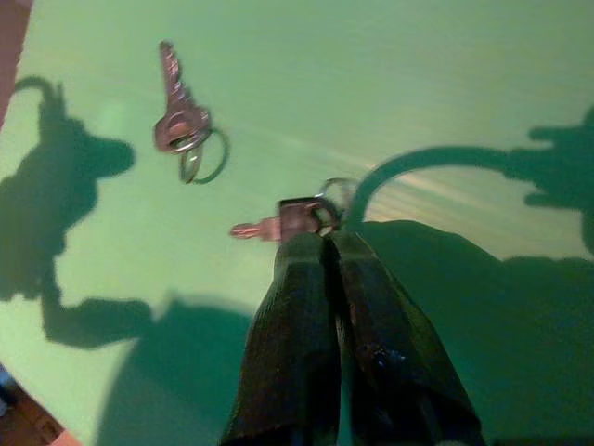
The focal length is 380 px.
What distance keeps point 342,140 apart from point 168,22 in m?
0.095

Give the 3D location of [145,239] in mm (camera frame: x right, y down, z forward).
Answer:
(-64, 7, 159)

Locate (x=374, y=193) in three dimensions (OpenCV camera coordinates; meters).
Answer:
(0.023, -0.008, 0.114)

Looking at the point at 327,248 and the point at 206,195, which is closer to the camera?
the point at 327,248

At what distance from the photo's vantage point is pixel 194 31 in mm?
148

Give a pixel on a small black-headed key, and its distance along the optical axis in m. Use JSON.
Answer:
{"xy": [283, 221], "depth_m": 0.123}

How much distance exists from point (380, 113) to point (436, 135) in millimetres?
18

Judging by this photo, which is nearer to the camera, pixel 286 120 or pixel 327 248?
pixel 327 248

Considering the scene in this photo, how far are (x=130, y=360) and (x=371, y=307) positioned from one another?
0.134 metres

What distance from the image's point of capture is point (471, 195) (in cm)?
10.2

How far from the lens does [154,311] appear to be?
6.10 inches

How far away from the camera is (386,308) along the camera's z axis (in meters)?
0.067

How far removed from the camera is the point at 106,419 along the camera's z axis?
0.167 meters

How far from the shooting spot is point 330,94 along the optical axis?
0.121 m

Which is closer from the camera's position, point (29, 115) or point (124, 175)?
point (124, 175)

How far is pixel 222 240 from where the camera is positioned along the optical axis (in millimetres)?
138

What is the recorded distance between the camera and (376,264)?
0.084 meters

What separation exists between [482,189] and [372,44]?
0.055 m
